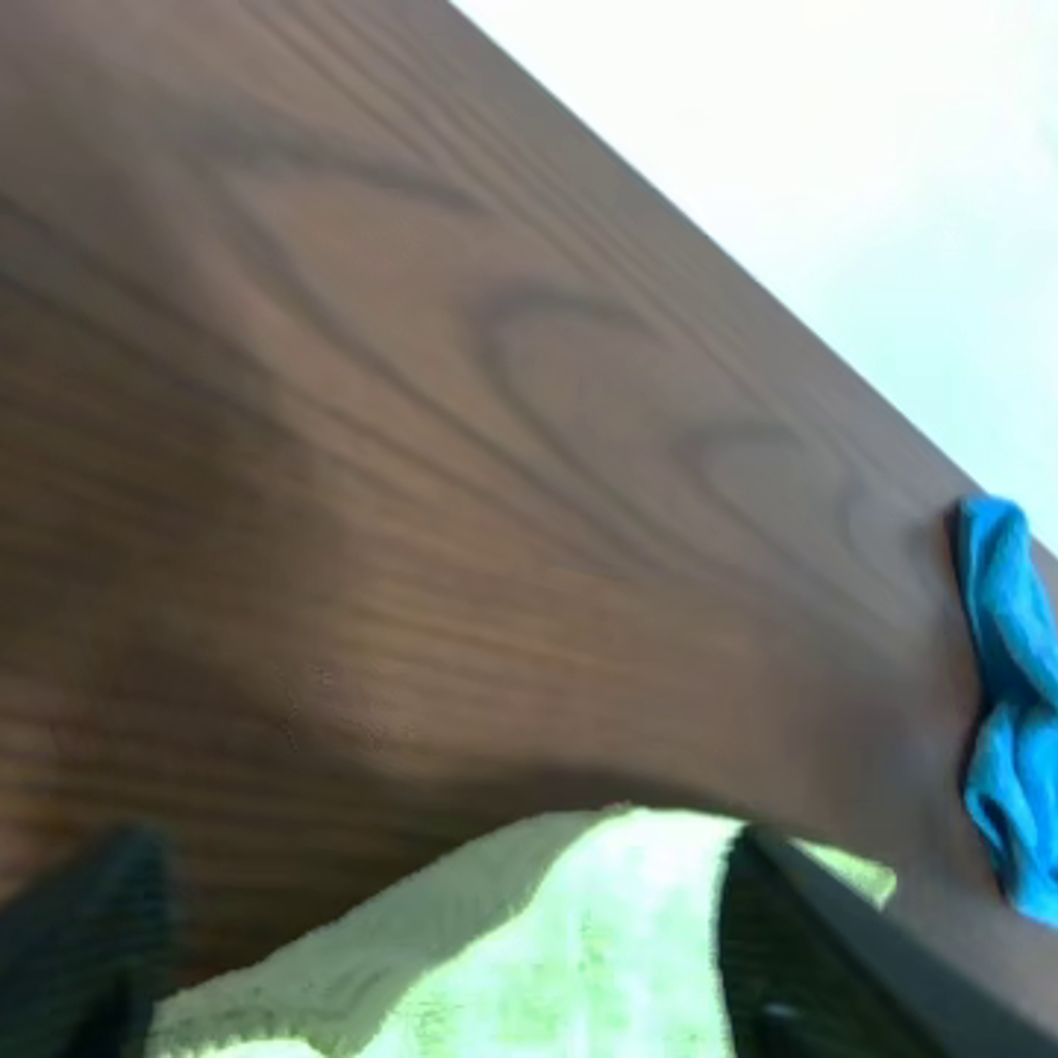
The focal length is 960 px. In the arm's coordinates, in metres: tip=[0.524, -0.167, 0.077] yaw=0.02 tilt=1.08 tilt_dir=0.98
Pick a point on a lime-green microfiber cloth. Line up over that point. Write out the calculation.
Lime-green microfiber cloth: pixel (527, 953)
Where the gripper would land: (36, 865)
Error right in the picture ≈ 0.117 m
Error up in the picture ≈ -0.017 m
Picture right, in the arm's axes = (cos(yaw), sin(yaw)) = (cos(0.02), sin(0.02)) = (1.000, 0.020)
Picture up, in the arm's axes = (-sin(yaw), cos(yaw)) = (-0.020, 1.000)
Move = error right × picture right + error up × picture up = 0.117 × (1.000, 0.020) + (-0.017) × (-0.020, 1.000) = (0.117, -0.015) m
Goal = tip + move = (0.524, -0.167) + (0.117, -0.015) = (0.641, -0.182) m
Distance to move = √(0.117² + (-0.015)²) = 0.118 m
Lined up before moving (within 0.02 m)? 0.118 ≥ 0.02, so no
